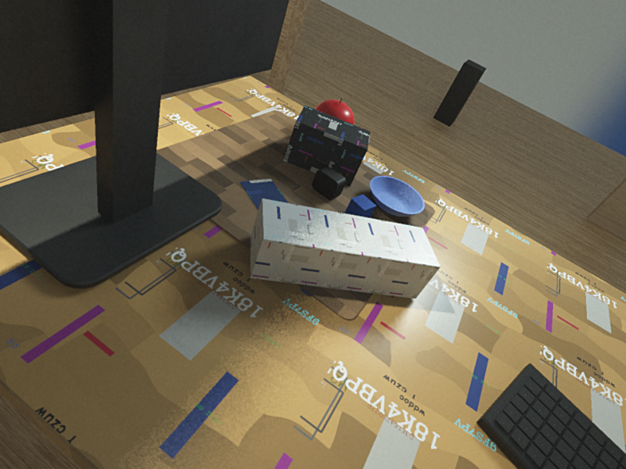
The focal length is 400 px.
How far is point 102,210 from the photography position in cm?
45.1

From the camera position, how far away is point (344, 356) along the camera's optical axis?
0.438m

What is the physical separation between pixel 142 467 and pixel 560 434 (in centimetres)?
42.1

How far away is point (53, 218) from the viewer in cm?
43.1

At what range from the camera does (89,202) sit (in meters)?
0.463

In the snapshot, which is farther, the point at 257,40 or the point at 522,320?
the point at 522,320

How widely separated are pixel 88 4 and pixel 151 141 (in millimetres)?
137

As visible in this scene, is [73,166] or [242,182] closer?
[73,166]

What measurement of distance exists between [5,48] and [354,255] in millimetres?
356

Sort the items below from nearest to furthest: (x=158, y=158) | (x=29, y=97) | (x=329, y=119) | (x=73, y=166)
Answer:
(x=29, y=97) < (x=73, y=166) < (x=158, y=158) < (x=329, y=119)

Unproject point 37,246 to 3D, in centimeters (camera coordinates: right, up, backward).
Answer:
(-27.4, -1.2, -40.0)

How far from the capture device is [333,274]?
483mm

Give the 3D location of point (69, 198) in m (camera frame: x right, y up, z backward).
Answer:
(-0.277, 0.040, -0.458)

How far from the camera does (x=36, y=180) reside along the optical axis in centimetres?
46.2

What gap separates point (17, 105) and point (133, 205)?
163 mm

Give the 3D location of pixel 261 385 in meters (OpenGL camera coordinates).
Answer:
(-0.049, -0.144, -0.383)

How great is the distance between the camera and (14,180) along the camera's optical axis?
0.468m

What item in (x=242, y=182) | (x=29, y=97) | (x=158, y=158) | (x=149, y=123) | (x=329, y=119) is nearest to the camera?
(x=29, y=97)

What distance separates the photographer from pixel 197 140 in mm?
643

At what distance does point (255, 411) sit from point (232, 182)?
0.336m

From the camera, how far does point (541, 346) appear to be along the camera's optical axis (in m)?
0.552

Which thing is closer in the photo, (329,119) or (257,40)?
(257,40)

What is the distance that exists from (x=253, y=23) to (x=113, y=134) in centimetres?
23.6
